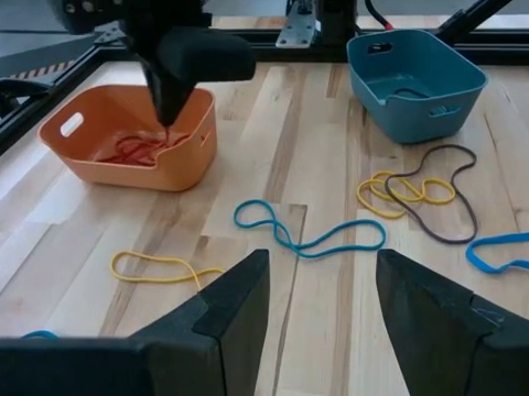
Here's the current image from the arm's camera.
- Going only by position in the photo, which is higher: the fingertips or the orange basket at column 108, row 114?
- The orange basket at column 108, row 114
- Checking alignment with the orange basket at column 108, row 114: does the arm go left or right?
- Left
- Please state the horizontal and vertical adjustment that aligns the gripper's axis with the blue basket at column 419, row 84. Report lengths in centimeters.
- Right by 14.7 centimeters / up by 4.2 centimeters
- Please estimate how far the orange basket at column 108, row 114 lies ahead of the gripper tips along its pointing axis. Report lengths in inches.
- Approx. 12.0 inches
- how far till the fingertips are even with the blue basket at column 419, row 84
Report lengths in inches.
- Approx. 14.6 inches
